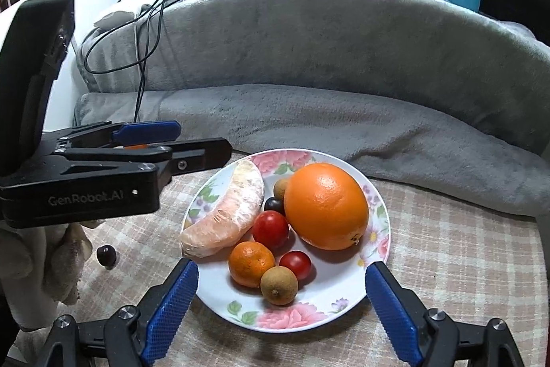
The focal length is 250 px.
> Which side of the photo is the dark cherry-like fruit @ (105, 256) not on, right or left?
Right
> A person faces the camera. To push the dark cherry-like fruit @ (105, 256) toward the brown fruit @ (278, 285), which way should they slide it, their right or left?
Left
